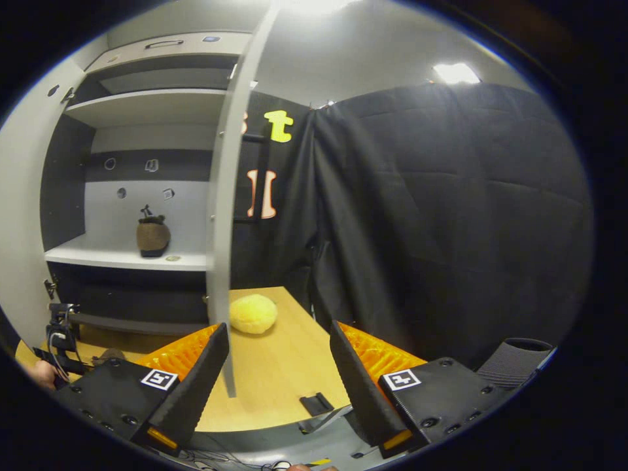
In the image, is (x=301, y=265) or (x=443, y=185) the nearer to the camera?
(x=443, y=185)

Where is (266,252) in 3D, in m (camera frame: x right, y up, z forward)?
(-0.277, -0.116, 1.191)

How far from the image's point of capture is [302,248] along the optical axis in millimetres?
1215

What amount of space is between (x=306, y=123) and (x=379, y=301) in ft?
4.402

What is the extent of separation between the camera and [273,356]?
479mm

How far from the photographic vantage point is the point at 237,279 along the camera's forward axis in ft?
3.528

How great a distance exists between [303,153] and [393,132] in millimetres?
642

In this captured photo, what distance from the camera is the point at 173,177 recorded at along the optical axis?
0.544 meters

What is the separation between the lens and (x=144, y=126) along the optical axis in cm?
42.9

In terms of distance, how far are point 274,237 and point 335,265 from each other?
0.405 m

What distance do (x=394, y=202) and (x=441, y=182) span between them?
234 millimetres

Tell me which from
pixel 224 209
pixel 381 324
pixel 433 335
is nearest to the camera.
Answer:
pixel 224 209

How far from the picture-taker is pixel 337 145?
1.120 metres

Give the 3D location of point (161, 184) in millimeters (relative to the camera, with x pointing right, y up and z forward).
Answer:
(-491, 199, 525)

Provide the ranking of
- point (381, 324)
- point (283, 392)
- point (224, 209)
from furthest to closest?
point (381, 324) > point (283, 392) > point (224, 209)

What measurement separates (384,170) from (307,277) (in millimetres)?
800

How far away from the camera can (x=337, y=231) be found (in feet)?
3.511

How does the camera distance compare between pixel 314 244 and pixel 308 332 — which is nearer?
pixel 308 332

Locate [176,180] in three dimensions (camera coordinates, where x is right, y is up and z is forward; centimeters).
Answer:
(-44.6, 21.2, 55.3)

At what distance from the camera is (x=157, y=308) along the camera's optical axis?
0.432 meters

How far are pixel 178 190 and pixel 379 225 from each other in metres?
0.811

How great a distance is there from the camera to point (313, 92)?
1.317 metres

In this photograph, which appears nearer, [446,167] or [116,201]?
[116,201]
